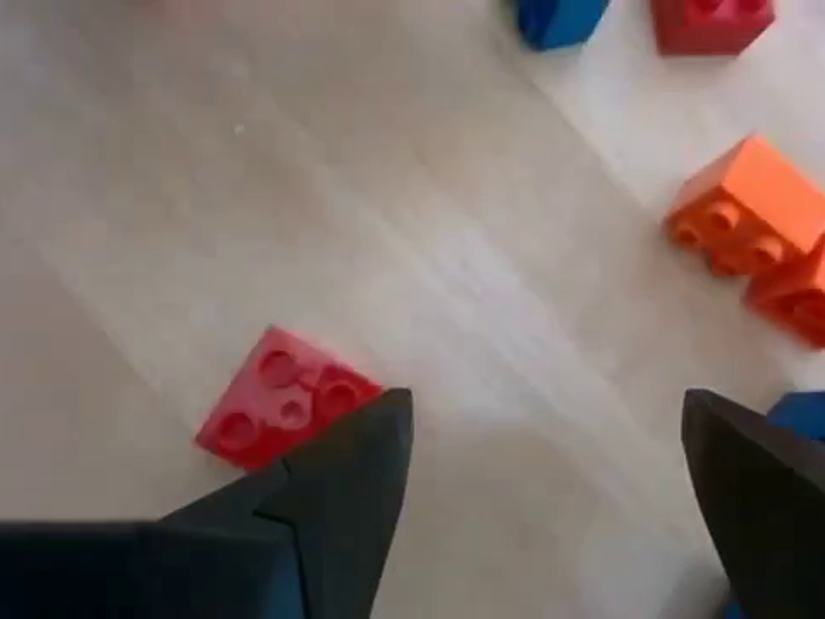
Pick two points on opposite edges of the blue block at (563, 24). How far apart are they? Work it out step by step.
Actual size ≈ 2.3 cm
Edge pixels: (519, 24), (595, 24)
Size in the image = 595 − 519 = 76 px
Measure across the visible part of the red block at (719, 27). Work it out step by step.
Actual size ≈ 3.5 cm
Edge pixels: (655, 27), (765, 27)
Size in the image = 765 − 655 = 110 px
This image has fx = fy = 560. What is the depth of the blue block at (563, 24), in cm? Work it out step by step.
Distance = focal length × actual size ÷ size in the image = 560 × 2.3 ÷ 76 = 16.9 cm
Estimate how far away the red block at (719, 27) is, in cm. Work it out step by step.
Distance = focal length × actual size ÷ size in the image = 560 × 3.5 ÷ 110 = 17.8 cm
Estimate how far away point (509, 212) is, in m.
0.168
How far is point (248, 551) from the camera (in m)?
0.050
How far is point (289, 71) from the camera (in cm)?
16.2
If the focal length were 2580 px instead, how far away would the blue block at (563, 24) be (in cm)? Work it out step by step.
Distance = focal length × actual size ÷ size in the image = 2580 × 2.3 ÷ 76 = 78.1 cm
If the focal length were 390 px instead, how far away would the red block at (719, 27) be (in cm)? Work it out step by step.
Distance = focal length × actual size ÷ size in the image = 390 × 3.5 ÷ 110 = 12.4 cm
